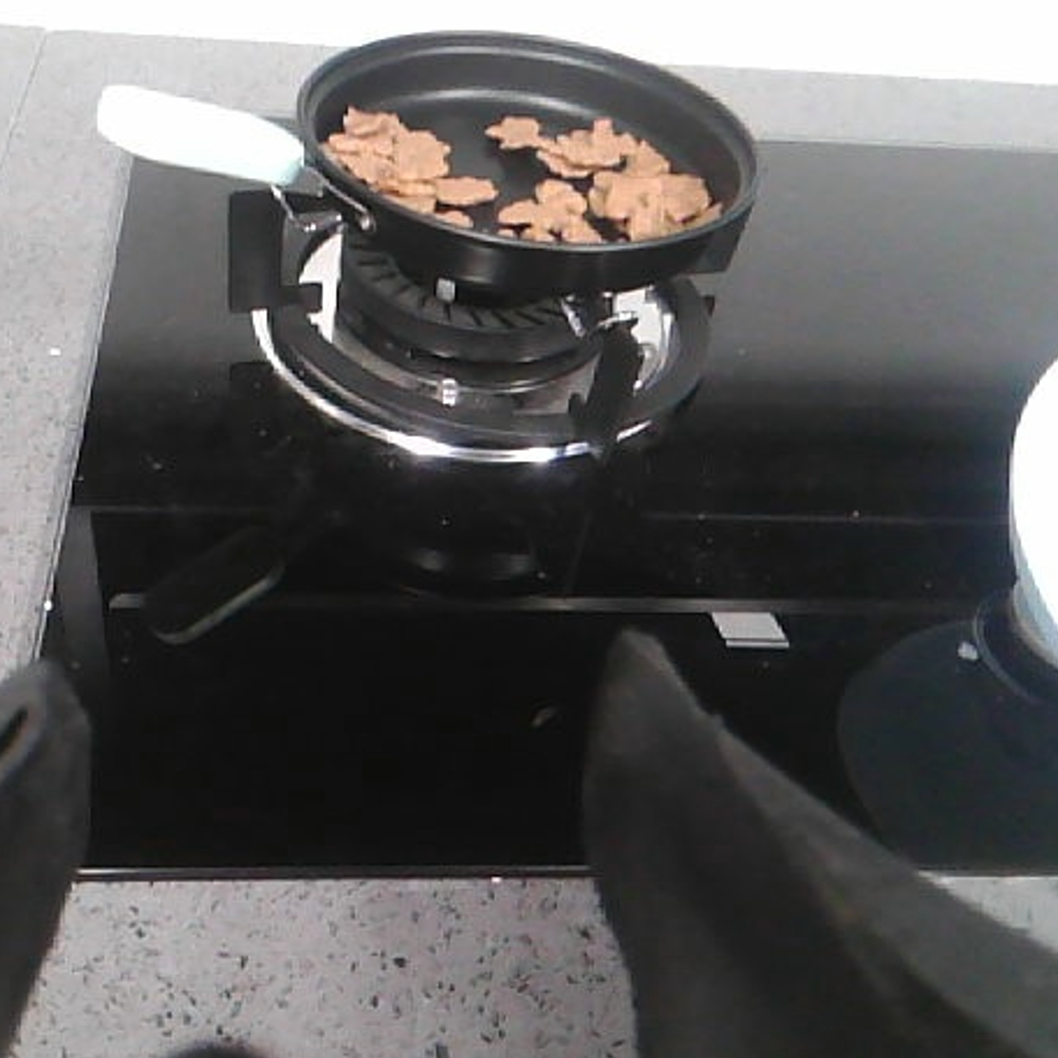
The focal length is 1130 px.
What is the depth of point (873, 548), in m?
0.39
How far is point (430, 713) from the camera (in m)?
0.33
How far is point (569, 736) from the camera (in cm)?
32.6
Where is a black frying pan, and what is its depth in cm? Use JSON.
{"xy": [451, 84], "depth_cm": 46.0}
